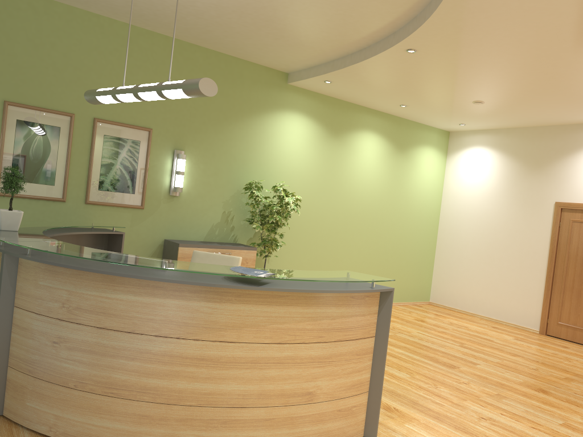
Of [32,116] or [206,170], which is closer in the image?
[32,116]

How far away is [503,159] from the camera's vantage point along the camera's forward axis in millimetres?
8791

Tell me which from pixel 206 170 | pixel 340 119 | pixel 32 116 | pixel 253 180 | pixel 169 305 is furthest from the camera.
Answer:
pixel 340 119

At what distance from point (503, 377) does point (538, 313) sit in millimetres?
3166

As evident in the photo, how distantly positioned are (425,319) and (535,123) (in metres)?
3.63

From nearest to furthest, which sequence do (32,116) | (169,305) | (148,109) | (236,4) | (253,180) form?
(169,305) < (236,4) < (32,116) < (148,109) < (253,180)

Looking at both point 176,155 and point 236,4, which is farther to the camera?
point 176,155

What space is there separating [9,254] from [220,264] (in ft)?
6.16

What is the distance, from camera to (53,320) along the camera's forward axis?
10.0 feet

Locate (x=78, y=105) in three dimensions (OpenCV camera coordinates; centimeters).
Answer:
(-241, -128, 571)

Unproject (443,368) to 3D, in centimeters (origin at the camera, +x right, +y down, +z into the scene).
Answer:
(166, 164, 551)

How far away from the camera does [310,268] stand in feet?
26.0

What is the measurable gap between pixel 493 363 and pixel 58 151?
5549mm

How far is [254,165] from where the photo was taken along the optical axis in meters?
7.16

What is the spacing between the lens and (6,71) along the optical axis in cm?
527

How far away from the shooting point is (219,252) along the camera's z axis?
6.40m

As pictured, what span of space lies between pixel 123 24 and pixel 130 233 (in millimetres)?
2468

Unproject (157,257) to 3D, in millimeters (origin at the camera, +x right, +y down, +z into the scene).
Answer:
(-1699, 496, 6425)

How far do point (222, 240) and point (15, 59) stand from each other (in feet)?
10.6

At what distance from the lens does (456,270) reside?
9.36m

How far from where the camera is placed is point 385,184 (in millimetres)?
8781

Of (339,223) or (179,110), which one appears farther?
(339,223)

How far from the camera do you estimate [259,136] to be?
282 inches
